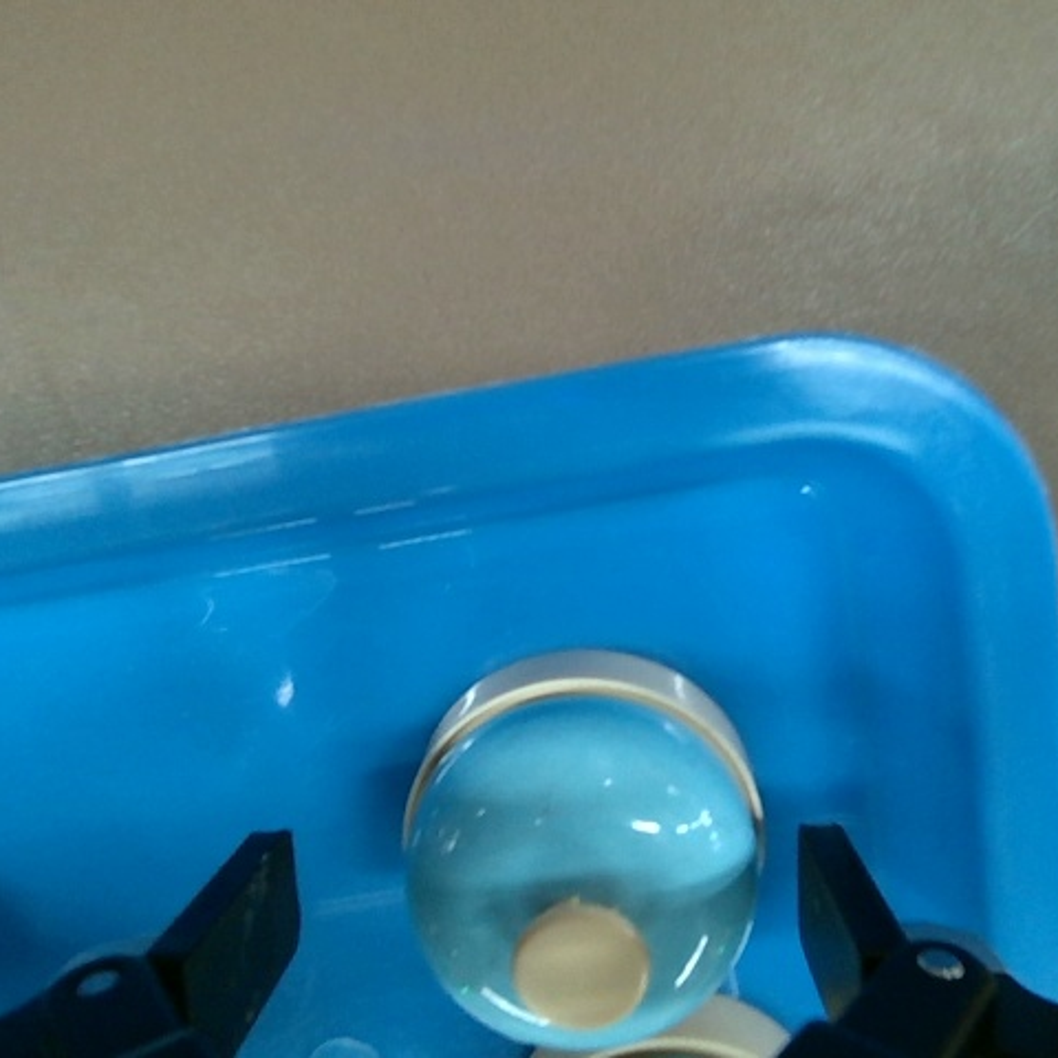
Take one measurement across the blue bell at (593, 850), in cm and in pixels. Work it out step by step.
True size ≈ 5.7 cm
Endpoints: (404, 850), (763, 850)
Apparent size = 763 − 404 = 359 px
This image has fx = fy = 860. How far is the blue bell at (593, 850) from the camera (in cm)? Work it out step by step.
Distance from the camera = focal length × true size / apparent size = 860 × 5.7 / 359 = 13.7 cm
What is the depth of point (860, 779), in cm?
15.8
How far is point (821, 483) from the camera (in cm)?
14.3
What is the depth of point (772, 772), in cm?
15.8
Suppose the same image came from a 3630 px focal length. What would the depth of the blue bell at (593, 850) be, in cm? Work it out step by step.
Distance from the camera = focal length × true size / apparent size = 3630 × 5.7 / 359 = 57.6 cm
